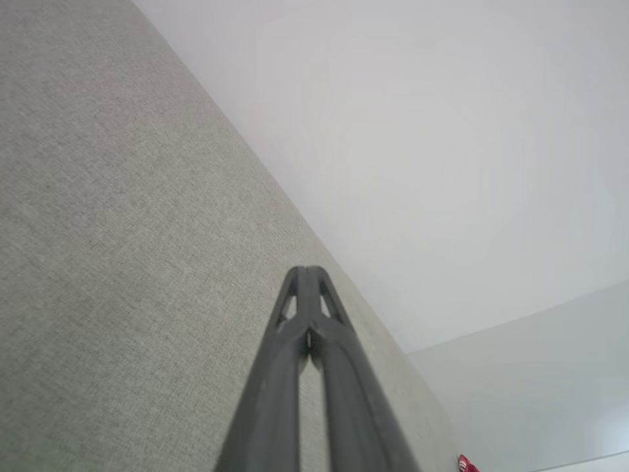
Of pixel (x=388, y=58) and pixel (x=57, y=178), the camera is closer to pixel (x=57, y=178).
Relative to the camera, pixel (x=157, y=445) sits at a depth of 0.147 m.
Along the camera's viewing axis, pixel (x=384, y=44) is 0.435 m out.
